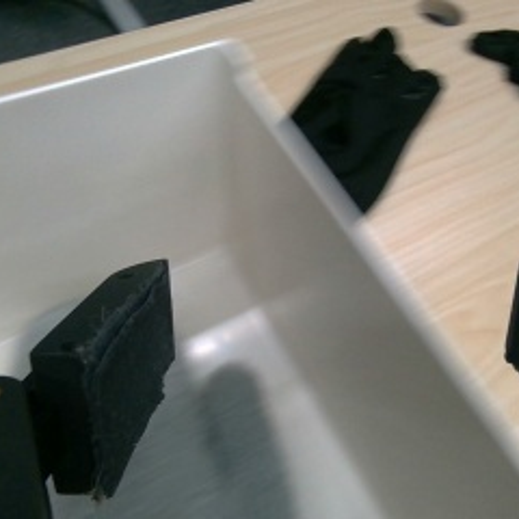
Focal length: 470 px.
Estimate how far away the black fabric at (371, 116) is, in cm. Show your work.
True span ≈ 8.9 cm
Endpoints: (318, 77), (405, 142)
Span in the image = √((405 - 318)² + (142 - 77)²) = 109 px
Depth = focal length · true span / span in the image = 470 · 8.9 / 109 = 38.4 cm
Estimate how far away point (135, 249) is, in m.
0.254
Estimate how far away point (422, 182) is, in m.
0.356
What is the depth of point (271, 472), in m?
0.244
